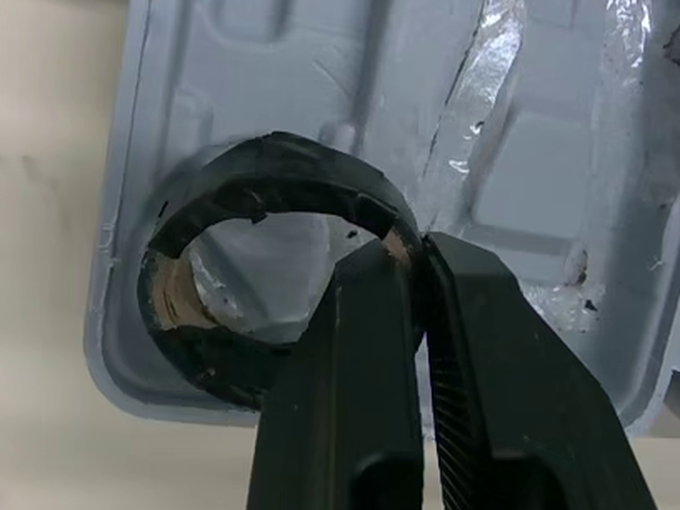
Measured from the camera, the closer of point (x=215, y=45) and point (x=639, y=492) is point (x=639, y=492).
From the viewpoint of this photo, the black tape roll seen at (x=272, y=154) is 4.3 inches away.
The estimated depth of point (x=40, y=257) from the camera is 5.6 inches.
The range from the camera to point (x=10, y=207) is 5.5 inches.
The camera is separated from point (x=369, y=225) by 3.8 inches.
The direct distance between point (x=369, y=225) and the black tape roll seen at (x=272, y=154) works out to 0.9 inches.
